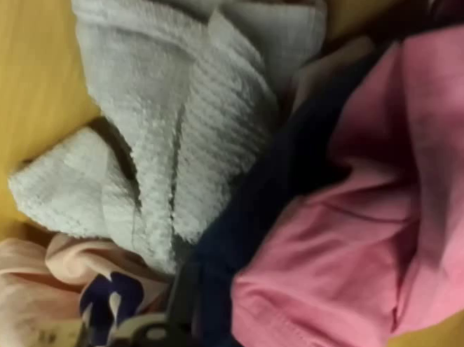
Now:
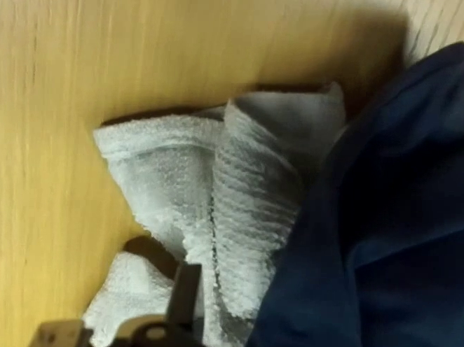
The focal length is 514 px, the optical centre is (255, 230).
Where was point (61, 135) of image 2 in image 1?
out of view
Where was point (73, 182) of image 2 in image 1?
[14, 31]
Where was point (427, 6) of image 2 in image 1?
out of view
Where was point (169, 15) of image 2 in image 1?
out of view
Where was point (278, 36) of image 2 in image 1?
out of view
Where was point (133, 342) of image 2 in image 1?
on the gripper
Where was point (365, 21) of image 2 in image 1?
out of view
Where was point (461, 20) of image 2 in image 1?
out of view
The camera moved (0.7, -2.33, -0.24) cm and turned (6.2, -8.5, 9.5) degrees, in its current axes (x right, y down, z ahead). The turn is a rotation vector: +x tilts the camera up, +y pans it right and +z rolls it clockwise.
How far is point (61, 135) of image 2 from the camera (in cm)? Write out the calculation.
Match in image 1: out of view, so can't triangulate
Depth by eye ≈ 24.3 cm
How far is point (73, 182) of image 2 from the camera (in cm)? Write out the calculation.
Match in image 1: (14, 31)
Lens distortion: small
Corrected for the turn = (14, 31) rotated by (-6.2, 8.5, -9.5) degrees = (85, 134)
Disparity in y = 134 - 182 = -48 px
Pixels from centre = 134 - 230 = -96 px
Depth = (focal length × move down - pixels from centre × move ahead) / disparity = (514 × (-2.33) - (-96) × (-0.24)) / (-48) = (-1197.62 - 23.04) / (-48) = -1220.66 / (-48) = 25.4 cm
